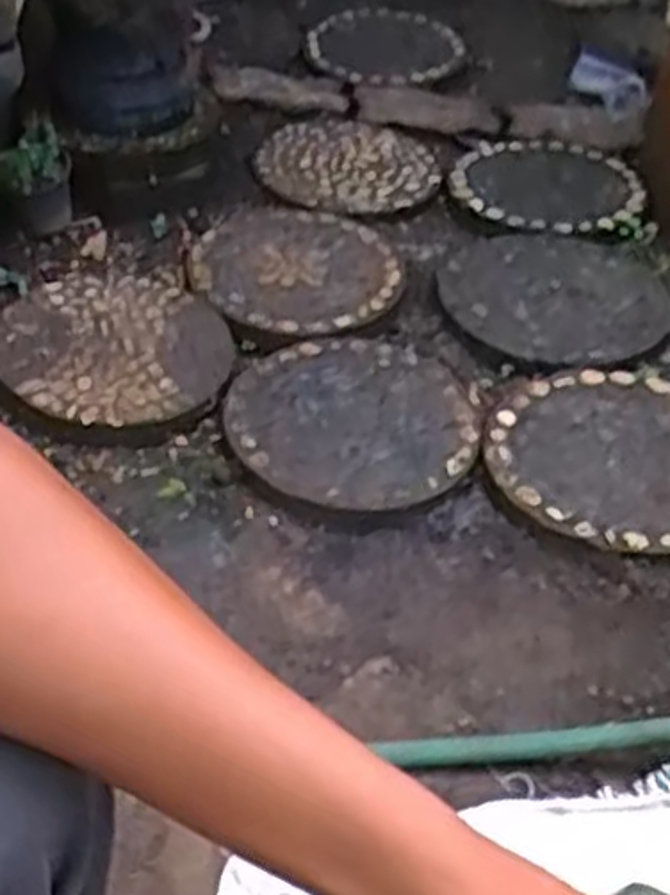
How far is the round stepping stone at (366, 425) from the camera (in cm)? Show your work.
Opposite edges: (221, 422), (482, 422)
Real span ≈ 26.1 cm
Span in the image = 482 − 221 = 261 px
Focal length ≈ 1140 px
Distance from the camera = focal length × real span / span in the image = 1140 × 26.1 / 261 = 114.0 cm
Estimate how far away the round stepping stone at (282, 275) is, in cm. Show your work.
Opposite edges: (188, 275), (405, 275)
Real span ≈ 24.8 cm
Span in the image = 405 − 188 = 217 px
Distance from the camera = focal length × real span / span in the image = 1140 × 24.8 / 217 = 130.3 cm
